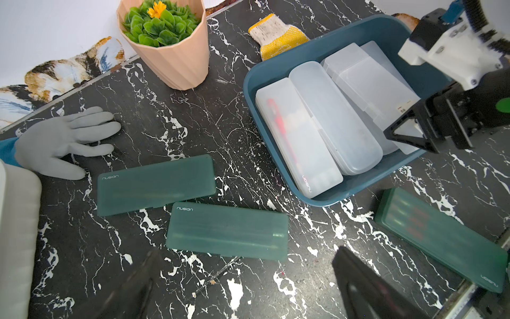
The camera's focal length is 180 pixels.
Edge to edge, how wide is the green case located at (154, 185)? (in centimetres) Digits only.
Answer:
6.9
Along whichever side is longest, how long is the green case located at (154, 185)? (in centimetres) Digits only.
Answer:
19.4
